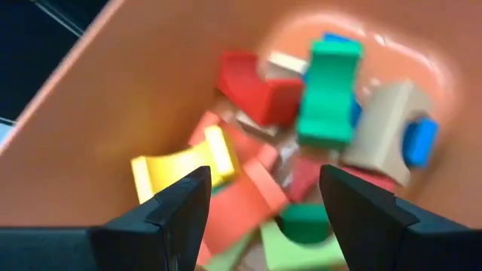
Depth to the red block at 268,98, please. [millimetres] around 148 millimetres
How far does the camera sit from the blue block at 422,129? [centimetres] around 14.4 centimetres
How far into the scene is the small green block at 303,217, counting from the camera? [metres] around 0.148 metres
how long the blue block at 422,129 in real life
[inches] around 1.2 inches
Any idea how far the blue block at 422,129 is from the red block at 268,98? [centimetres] around 9.4 centimetres
